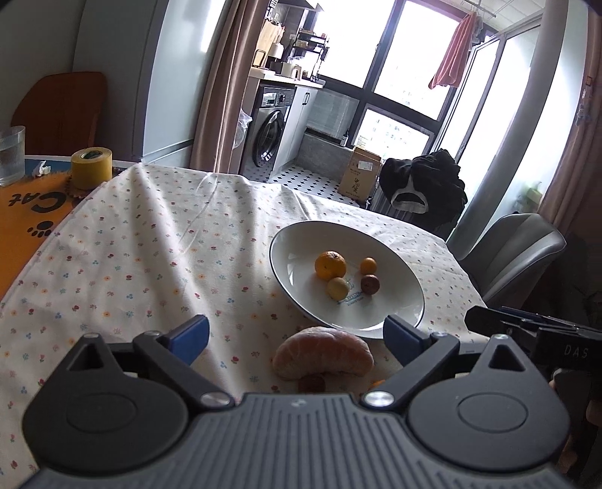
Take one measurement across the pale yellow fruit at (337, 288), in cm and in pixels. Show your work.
True span ≈ 2.9 cm
Endpoints: (329, 280), (346, 297)
Span in the image = sqrt((346 - 329)^2 + (297 - 280)^2) = 24 px
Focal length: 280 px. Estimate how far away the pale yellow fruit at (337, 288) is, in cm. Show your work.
Distance from the camera = focal length * true span / span in the image = 280 * 2.9 / 24 = 33.8 cm
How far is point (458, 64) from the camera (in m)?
1.459
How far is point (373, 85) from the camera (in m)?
2.375
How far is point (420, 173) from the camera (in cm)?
118.9
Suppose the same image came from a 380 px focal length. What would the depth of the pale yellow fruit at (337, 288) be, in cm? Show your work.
Distance from the camera = focal length * true span / span in the image = 380 * 2.9 / 24 = 45.9 cm
